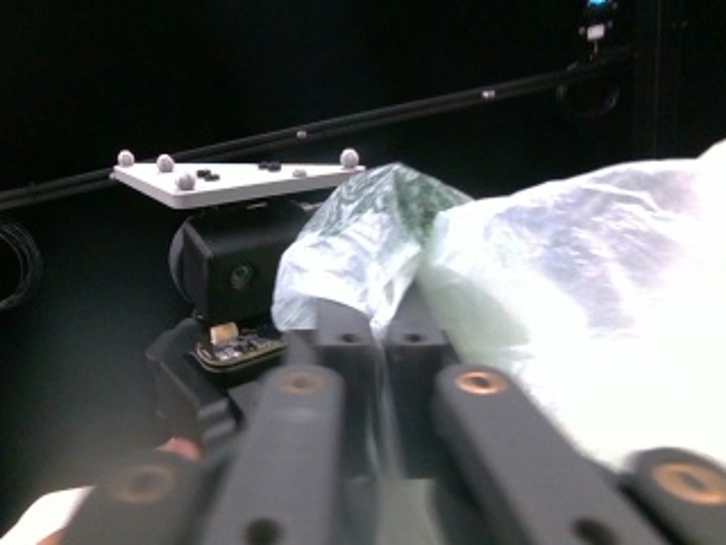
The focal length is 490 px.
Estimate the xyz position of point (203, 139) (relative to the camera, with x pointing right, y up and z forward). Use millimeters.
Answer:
(-394, 326, 1176)

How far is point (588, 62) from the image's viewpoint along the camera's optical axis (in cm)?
151.5

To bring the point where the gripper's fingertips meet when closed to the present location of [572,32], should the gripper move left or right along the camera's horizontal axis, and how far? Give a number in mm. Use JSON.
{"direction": "right", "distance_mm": 607}

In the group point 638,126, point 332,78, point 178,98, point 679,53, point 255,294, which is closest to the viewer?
point 255,294

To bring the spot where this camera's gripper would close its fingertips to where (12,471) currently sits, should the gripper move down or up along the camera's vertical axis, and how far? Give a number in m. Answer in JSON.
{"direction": "down", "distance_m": 0.511}

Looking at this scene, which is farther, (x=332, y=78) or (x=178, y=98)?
(x=332, y=78)

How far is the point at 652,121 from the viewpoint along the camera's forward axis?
1.463m

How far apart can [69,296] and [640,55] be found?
1.665m

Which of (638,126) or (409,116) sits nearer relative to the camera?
(409,116)

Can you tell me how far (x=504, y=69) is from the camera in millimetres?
1427

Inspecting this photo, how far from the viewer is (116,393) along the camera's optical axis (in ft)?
4.088

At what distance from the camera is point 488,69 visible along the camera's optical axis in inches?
55.45

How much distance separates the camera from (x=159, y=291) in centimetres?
122.3

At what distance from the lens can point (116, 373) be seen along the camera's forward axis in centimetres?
123.2

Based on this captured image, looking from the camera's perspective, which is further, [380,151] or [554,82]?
[554,82]

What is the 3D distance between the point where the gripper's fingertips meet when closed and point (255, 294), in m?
0.074

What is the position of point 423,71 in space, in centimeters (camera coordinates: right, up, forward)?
(15.8, 53.9, 133.8)

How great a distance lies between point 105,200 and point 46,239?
16.2 centimetres

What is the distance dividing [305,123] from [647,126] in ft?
3.220

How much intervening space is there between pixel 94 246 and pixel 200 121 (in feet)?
1.307

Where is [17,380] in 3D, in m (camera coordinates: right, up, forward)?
(-0.858, -0.268, 1.141)

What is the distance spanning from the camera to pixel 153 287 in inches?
47.73

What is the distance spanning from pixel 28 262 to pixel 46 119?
0.331 meters

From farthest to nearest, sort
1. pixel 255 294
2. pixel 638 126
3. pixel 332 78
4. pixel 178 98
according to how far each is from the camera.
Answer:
pixel 638 126, pixel 332 78, pixel 178 98, pixel 255 294

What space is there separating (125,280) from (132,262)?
0.050 meters

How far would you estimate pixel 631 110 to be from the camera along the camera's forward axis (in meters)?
1.522

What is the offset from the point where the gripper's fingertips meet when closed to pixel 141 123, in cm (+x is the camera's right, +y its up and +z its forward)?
(-52.1, 35.8, 100.4)
